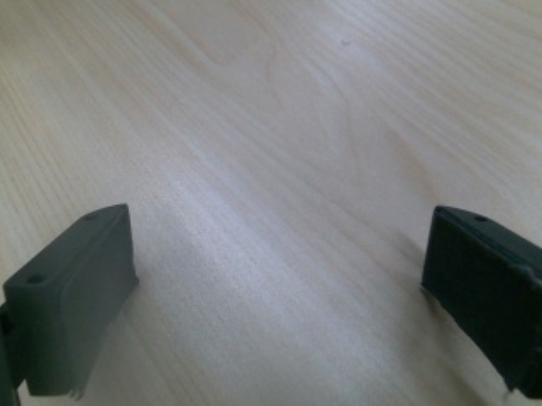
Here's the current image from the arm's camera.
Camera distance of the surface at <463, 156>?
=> 130 mm or so.
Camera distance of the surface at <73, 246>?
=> 68 mm or so.
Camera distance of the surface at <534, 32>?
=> 162 mm or so.
